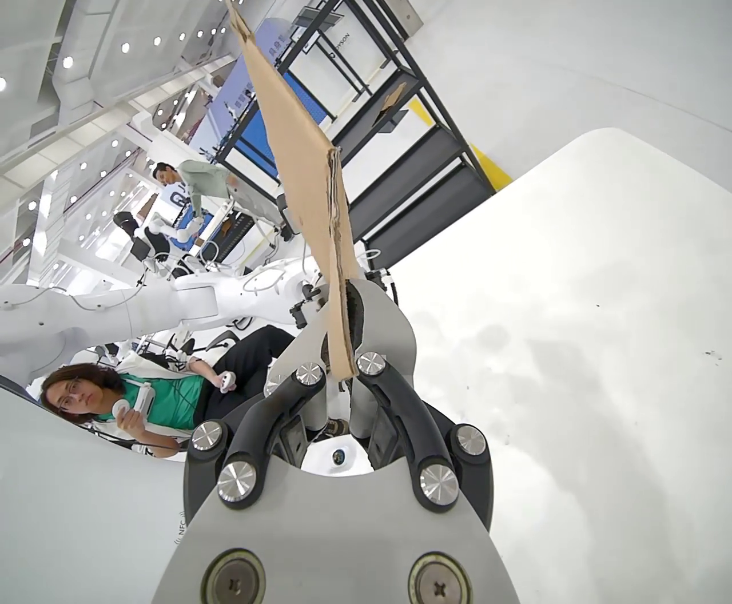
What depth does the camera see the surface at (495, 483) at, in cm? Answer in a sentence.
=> In this image, the depth of the surface at (495, 483) is roughly 30.9 cm.
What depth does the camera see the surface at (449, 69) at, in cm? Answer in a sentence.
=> In this image, the depth of the surface at (449, 69) is roughly 224.0 cm.
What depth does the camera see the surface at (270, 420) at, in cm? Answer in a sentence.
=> In this image, the depth of the surface at (270, 420) is roughly 7.3 cm.
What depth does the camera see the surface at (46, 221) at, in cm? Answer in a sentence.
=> In this image, the depth of the surface at (46, 221) is roughly 371.6 cm.
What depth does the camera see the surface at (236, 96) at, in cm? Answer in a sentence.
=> In this image, the depth of the surface at (236, 96) is roughly 394.9 cm.
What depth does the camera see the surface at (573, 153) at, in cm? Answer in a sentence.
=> In this image, the depth of the surface at (573, 153) is roughly 42.0 cm.
